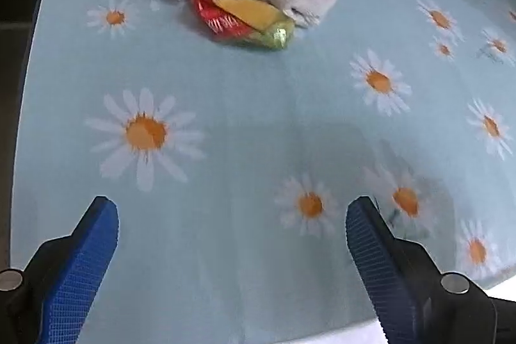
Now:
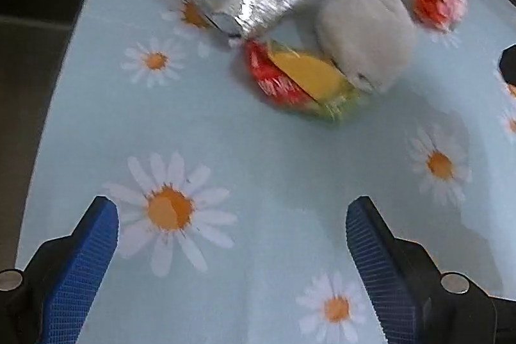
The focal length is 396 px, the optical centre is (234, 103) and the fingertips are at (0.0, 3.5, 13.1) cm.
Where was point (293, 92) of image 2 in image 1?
[238, 26]
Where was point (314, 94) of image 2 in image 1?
[257, 26]
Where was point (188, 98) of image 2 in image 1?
[148, 44]
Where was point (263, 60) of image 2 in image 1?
[208, 5]
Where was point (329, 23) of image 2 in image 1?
out of view
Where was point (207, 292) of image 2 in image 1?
[191, 199]
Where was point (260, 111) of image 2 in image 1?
[211, 47]
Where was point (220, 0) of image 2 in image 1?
out of view
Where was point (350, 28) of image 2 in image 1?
out of view
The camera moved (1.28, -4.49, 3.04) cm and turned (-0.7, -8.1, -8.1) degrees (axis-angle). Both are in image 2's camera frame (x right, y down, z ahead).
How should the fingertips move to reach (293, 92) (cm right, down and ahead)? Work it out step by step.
Same point in image 1: (238, 26)
Lens distortion: small
Without the rotation = (238, 26) rotated by (0.7, 8.1, 8.1) degrees = (306, 25)
Shift in y = 25 - 92 = -67 px
Pixels from centre = 25 - 103 = -78 px
Depth = (focal length * move down - pixels from centre * move ahead) / shift = (396 * (-4.49) - (-78) * 3.04) / (-67) = (-1778.04 - (-237.12)) / (-67) = -1540.92 / (-67) = 23.0 cm
Right of the camera = (x - centre x) * depth / focal length = (293 - 234) * 23.0 / 396 = 3.4 cm
Down from the camera = (y - centre y) * depth / focal length = (92 - 103) * 23.0 / 396 = -0.6 cm
Offset = (right, down, depth) - fingertips = (3.4, -0.6, 23.0) - (0.0, 3.5, 13.1) = (3.4, -4.1, 9.9) cm
Between the fingers? no
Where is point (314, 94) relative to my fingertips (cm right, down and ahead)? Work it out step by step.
Same point in image 1: (257, 26)
Lens distortion: small
Without the rotation = (257, 26) rotated by (0.7, 8.1, 8.1) degrees = (325, 27)
Shift in y = 27 - 94 = -67 px
Pixels from centre = 27 - 103 = -76 px
Depth = (focal length * move down - pixels from centre * move ahead) / shift = (396 * (-4.49) - (-76) * 3.04) / (-67) = (-1778.04 - (-231.04)) / (-67) = -1547 / (-67) = 23.1 cm
Right of the camera = (x - centre x) * depth / focal length = (314 - 234) * 23.1 / 396 = 4.7 cm
Down from the camera = (y - centre y) * depth / focal length = (94 - 103) * 23.1 / 396 = -0.5 cm
Offset = (right, down, depth) - fingertips = (4.7, -0.5, 23.1) - (0.0, 3.5, 13.1) = (4.7, -4.0, 10.0) cm
Between the fingers? no
